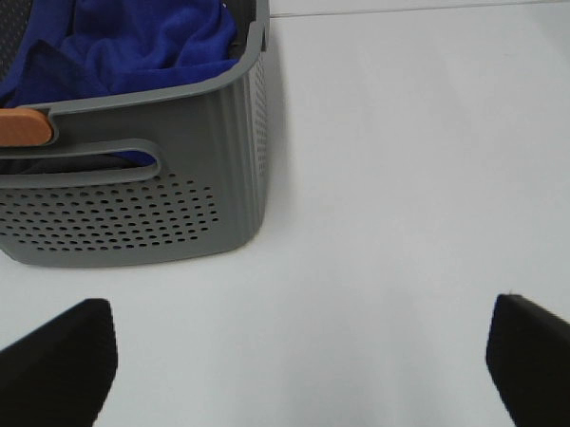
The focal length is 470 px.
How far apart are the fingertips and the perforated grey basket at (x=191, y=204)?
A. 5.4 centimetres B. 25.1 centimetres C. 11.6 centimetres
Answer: B.
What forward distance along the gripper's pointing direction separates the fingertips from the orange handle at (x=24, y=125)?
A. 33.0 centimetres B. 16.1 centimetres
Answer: B.
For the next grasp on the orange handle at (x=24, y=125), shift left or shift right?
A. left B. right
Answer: A.
